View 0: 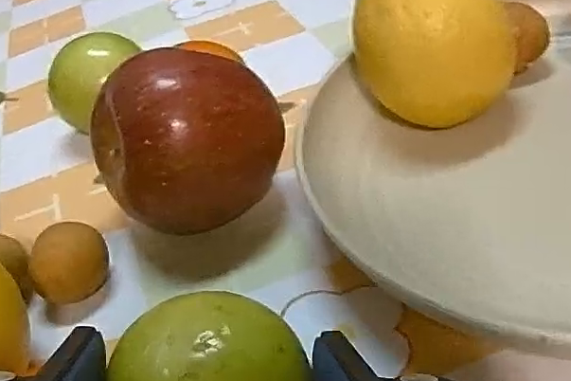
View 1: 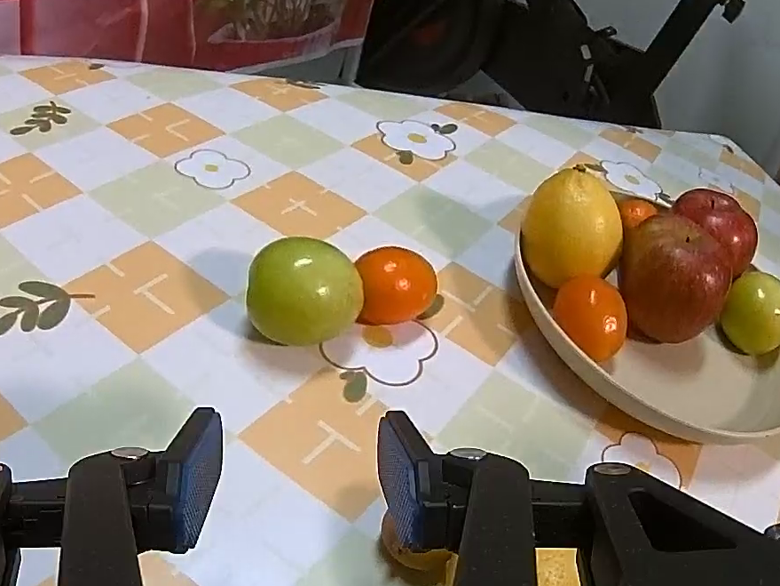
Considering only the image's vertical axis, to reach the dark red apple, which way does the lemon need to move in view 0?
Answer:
down
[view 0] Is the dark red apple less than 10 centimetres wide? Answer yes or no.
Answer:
Yes
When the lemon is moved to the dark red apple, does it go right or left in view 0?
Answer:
left
